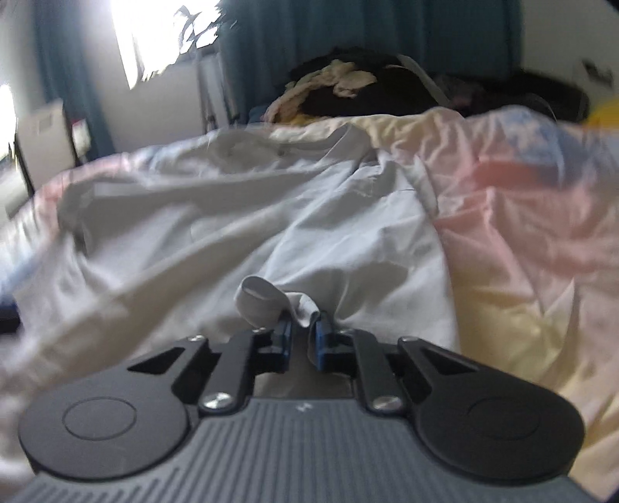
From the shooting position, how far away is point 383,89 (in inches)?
37.32

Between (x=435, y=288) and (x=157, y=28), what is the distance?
1.98 metres

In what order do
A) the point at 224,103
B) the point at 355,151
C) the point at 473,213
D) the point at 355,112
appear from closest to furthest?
the point at 473,213, the point at 355,151, the point at 355,112, the point at 224,103

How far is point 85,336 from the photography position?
160 millimetres

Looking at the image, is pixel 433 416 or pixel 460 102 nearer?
pixel 433 416

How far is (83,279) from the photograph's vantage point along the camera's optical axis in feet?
0.72

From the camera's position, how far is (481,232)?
0.752 ft

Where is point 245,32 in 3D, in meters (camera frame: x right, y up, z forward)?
(-0.283, 1.079, 1.108)

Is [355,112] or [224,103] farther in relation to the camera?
[224,103]

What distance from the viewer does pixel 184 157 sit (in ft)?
1.33

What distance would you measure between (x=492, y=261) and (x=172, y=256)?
281 mm

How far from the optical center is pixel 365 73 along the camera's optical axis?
0.98 metres

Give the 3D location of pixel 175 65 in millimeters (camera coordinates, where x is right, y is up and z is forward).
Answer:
(-733, 1066, 1294)

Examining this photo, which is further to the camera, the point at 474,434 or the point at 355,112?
the point at 355,112

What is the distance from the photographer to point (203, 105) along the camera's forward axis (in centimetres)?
112.7

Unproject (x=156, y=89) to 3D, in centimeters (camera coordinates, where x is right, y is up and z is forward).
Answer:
(-87.1, 96.2, 136.3)

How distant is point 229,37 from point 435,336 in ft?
4.46

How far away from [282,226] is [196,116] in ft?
5.00

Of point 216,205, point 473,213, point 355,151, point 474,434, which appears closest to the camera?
point 474,434

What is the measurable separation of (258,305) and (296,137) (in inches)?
15.67

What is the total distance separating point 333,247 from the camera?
20.4 cm

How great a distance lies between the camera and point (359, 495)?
32 millimetres

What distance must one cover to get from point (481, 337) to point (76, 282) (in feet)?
1.13
